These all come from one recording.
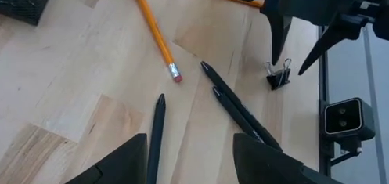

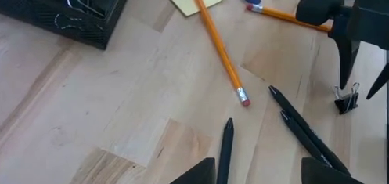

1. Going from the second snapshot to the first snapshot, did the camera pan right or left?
right
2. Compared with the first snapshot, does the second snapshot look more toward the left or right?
left
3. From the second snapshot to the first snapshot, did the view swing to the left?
no
